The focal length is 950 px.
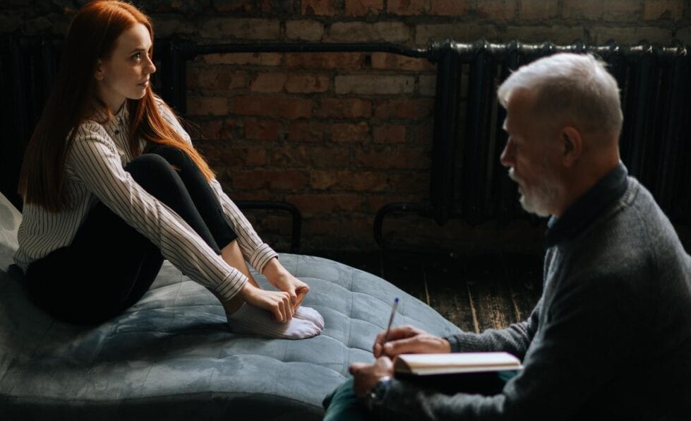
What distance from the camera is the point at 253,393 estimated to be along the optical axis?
193 centimetres

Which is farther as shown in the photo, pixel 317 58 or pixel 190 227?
pixel 317 58

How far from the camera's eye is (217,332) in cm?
220

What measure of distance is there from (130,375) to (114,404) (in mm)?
86

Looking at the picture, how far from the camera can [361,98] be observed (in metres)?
3.34

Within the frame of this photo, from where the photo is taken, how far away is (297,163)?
134 inches

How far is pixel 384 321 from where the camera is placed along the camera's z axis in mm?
2386

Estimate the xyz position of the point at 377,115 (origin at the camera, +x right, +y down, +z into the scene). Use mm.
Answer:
(112, -335, 3353)

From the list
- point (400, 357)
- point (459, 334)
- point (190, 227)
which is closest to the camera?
point (400, 357)

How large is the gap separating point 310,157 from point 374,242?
0.40 m

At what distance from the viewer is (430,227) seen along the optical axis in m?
3.50

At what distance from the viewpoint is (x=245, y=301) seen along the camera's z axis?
7.19ft

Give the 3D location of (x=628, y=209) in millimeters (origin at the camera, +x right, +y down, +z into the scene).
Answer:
(416, -2, 1399)

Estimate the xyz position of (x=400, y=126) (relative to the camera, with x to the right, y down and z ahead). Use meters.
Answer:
(0.19, -0.30, 3.36)

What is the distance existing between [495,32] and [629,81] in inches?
18.9

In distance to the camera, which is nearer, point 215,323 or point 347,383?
point 347,383

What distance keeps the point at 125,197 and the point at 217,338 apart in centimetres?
38

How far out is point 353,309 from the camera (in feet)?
7.85

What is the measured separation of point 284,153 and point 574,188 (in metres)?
2.06

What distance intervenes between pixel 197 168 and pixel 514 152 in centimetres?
102

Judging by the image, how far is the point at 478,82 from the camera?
315cm

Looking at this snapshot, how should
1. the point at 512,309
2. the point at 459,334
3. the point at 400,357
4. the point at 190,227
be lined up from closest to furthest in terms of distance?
the point at 400,357
the point at 459,334
the point at 190,227
the point at 512,309

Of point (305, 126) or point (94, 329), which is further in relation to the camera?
point (305, 126)
